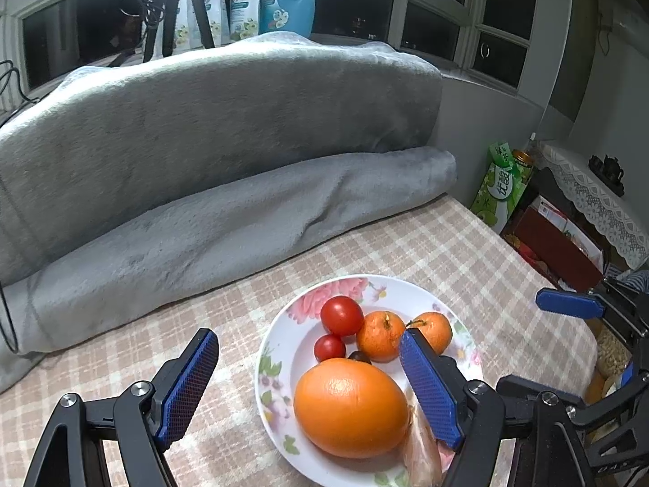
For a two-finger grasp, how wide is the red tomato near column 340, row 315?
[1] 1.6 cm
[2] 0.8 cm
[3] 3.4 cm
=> [3]
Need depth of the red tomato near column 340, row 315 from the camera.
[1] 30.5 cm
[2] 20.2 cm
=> [2]
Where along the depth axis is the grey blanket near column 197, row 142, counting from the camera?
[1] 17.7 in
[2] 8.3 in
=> [2]
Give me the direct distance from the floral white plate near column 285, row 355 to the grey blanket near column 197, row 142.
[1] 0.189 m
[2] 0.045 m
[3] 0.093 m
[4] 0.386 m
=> [1]
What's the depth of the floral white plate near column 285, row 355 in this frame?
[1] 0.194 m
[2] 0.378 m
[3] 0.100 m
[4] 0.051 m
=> [1]
